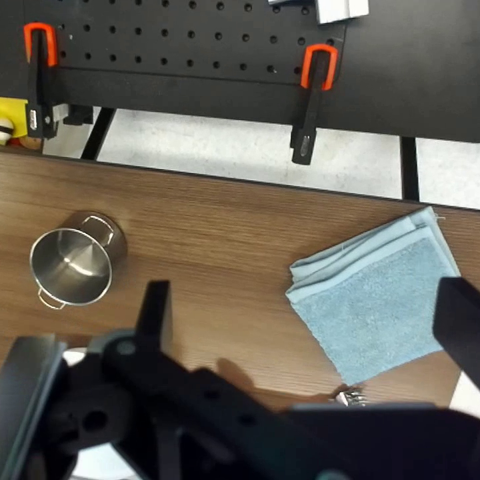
The estimated width of the folded blue towel is 7 inches.
The depth of the folded blue towel is 21 inches.
